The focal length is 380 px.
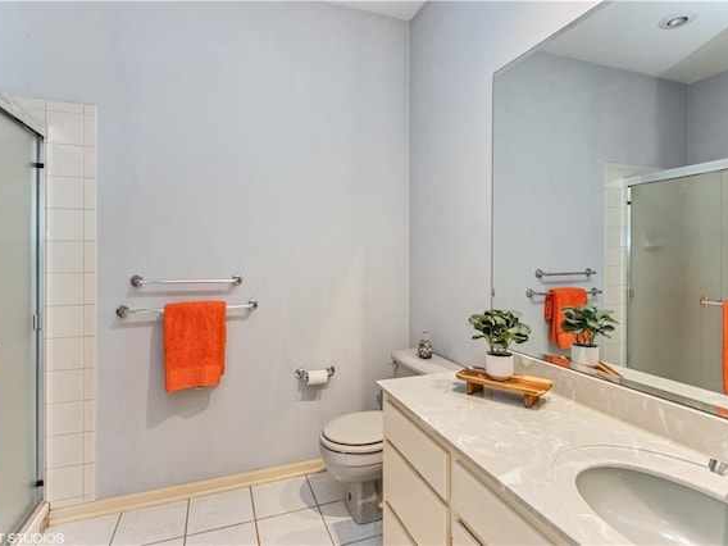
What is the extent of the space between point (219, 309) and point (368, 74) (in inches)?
63.0

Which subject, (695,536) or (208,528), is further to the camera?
(208,528)

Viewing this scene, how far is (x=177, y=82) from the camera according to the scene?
1.95 metres

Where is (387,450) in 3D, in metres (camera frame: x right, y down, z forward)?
(0.09, 0.64, 1.38)

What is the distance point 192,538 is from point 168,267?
124 cm

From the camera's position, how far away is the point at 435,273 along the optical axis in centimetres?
212

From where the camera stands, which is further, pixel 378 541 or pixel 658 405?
pixel 378 541

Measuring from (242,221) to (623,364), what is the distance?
70.5 inches

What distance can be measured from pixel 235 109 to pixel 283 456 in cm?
192

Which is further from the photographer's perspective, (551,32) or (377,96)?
(377,96)

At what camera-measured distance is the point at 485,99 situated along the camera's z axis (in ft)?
5.59

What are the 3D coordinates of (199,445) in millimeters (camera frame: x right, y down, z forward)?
(-855, 897, 2020)

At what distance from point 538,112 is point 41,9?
2.22 meters

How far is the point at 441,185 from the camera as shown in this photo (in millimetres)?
2048

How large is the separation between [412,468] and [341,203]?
1491 millimetres

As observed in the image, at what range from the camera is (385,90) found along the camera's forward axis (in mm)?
2343

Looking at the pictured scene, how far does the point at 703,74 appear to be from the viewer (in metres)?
0.97

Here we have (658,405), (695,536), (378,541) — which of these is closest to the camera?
(695,536)

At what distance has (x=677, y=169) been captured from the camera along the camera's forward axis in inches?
39.9

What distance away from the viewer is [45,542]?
1.68m

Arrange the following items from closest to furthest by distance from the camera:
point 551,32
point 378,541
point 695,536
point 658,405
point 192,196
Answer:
point 695,536 → point 658,405 → point 551,32 → point 378,541 → point 192,196

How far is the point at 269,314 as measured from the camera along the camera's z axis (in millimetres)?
2127

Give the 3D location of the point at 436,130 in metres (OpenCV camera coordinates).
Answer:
(0.40, -0.78, 2.09)
